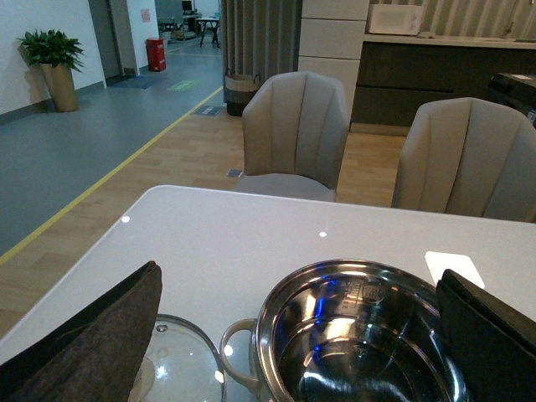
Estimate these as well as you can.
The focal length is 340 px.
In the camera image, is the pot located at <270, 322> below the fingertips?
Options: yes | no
yes
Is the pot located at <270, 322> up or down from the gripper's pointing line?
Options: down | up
down
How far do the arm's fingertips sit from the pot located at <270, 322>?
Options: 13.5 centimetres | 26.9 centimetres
26.9 centimetres
